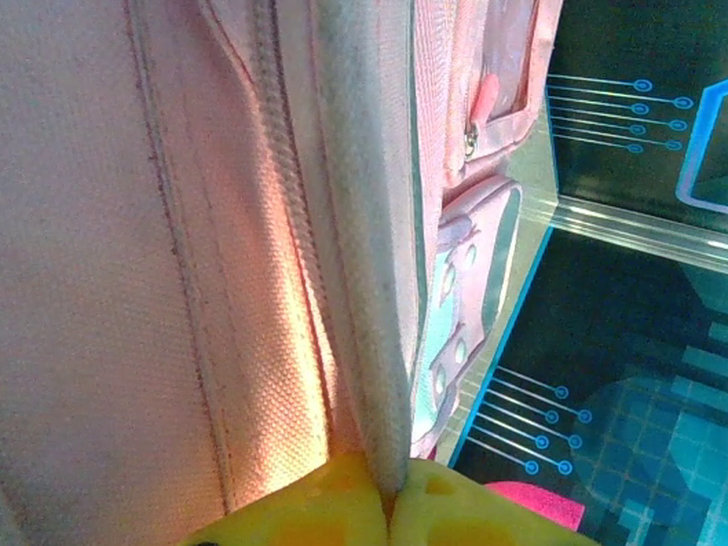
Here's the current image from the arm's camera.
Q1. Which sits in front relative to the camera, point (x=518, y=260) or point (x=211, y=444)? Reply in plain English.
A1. Should be point (x=211, y=444).

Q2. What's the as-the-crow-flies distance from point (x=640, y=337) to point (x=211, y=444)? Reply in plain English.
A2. Just about 73.8 cm.

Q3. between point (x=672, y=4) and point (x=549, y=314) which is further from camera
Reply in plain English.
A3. Point (x=549, y=314), by depth.

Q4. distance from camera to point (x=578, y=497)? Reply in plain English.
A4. Approximately 67.8 cm.

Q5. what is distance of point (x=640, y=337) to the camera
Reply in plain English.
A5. That's 71.5 cm.

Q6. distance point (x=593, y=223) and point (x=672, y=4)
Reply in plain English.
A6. Straight line: 38.4 cm.

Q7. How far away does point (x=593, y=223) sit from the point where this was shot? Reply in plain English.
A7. Maybe 77.4 cm.

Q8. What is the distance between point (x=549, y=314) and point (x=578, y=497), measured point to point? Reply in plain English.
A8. ~25.2 cm

